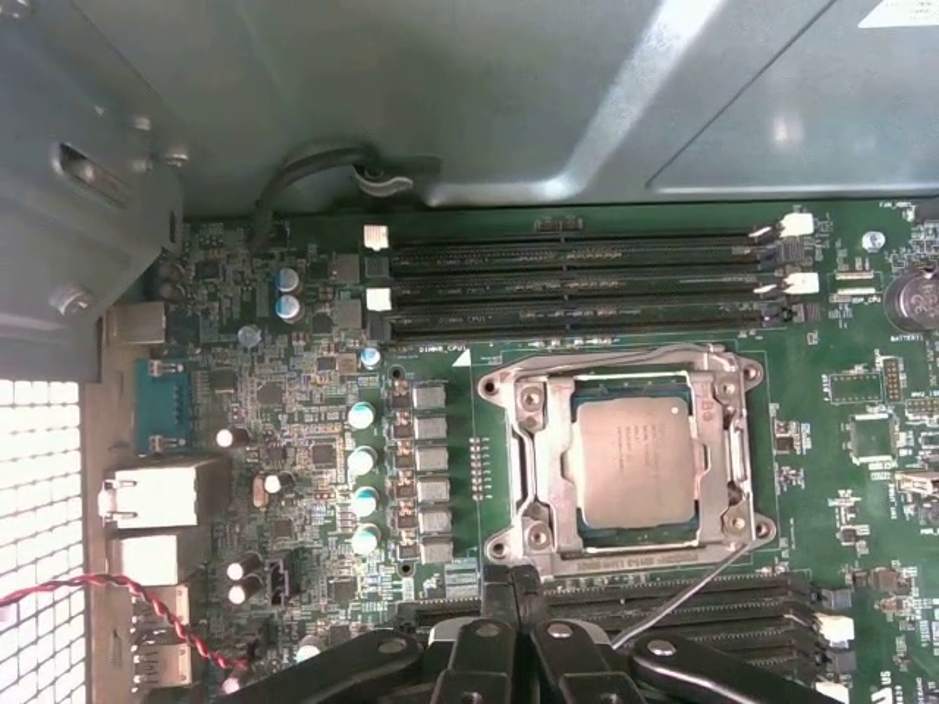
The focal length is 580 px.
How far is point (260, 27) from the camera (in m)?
0.108
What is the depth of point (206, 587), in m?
0.192
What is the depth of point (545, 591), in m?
0.197
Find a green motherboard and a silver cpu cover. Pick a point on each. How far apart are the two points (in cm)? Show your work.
Green motherboard: pixel (842, 407), depth ≈ 21.0 cm
Silver cpu cover: pixel (650, 458), depth ≈ 19.6 cm
Offset across the image ≈ 7.7 cm
Depth offset = 21.0 - 19.6 = 1.4 cm
Distance = √(offset across the image² + depth offset²) = √(7.7² + 1.4²) = 7.8 cm
